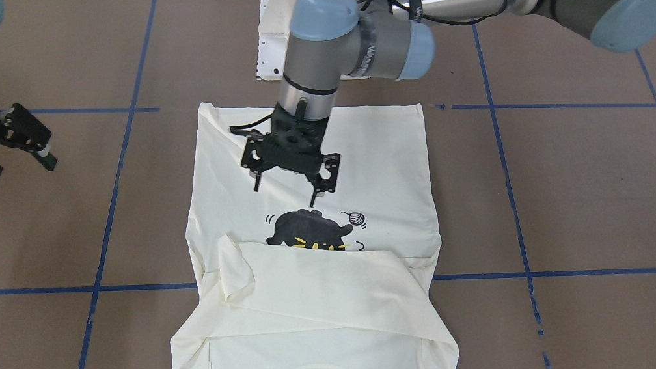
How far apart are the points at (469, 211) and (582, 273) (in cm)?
23.9
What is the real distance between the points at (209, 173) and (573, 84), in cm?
86.1
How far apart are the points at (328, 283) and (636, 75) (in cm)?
90.2
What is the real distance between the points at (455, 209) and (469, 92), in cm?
30.9
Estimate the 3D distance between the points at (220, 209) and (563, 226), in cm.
68.6
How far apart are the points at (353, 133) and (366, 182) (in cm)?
12.7
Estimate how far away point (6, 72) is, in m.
1.006
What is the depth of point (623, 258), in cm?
88.2
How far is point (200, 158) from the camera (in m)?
0.922
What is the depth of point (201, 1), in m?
1.120
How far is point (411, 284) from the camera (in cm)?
81.0
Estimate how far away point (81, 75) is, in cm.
101.1
